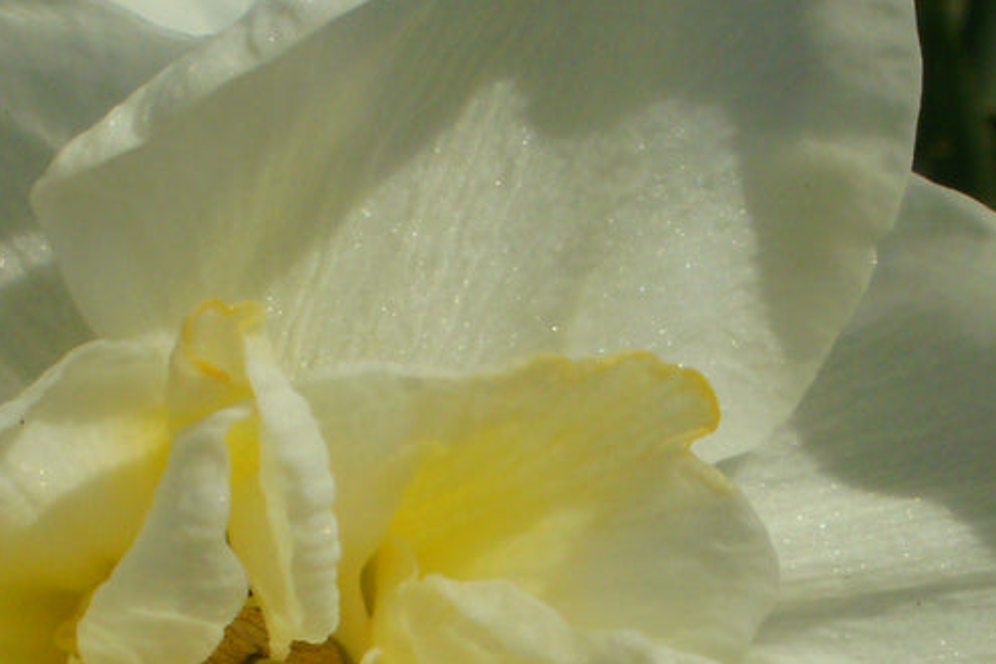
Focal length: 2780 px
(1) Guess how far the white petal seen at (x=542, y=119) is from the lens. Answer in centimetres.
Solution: 13.6 centimeters
